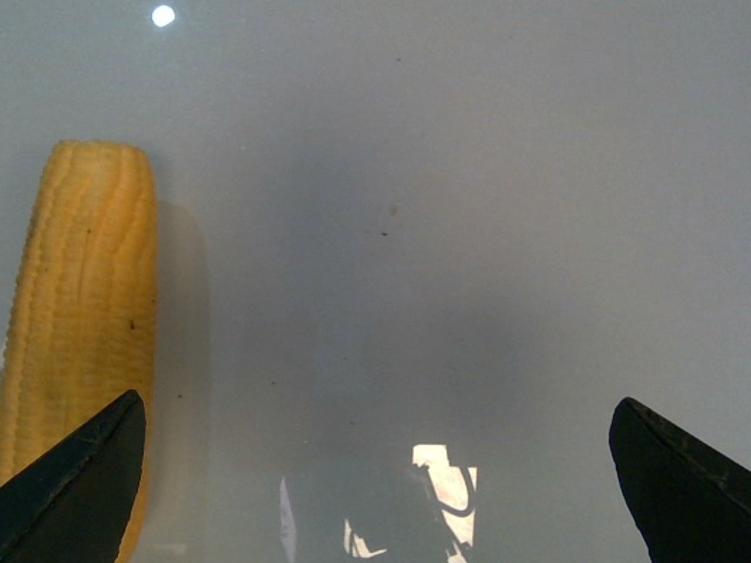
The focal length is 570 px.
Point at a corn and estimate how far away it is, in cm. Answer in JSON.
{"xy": [81, 331], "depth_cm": 18.9}
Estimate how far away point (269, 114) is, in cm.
24.9
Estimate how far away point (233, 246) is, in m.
0.241
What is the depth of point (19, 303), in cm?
19.3
